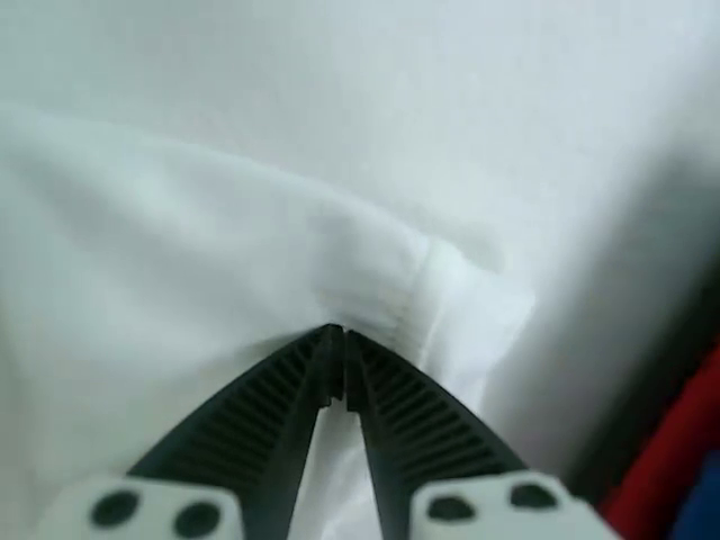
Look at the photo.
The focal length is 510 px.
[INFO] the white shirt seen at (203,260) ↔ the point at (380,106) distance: 0.052 meters
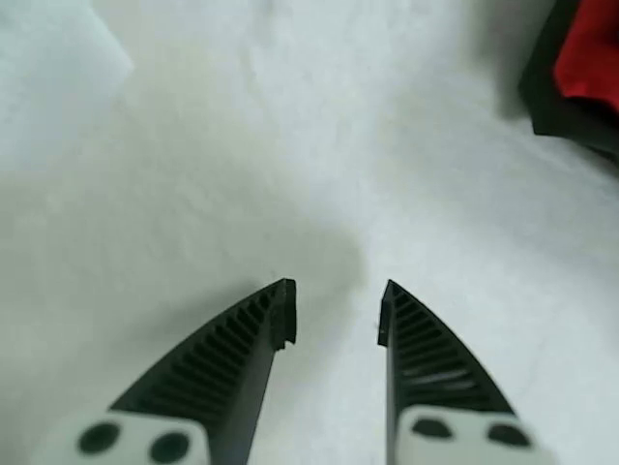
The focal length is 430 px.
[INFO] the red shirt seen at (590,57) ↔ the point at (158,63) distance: 0.115 meters
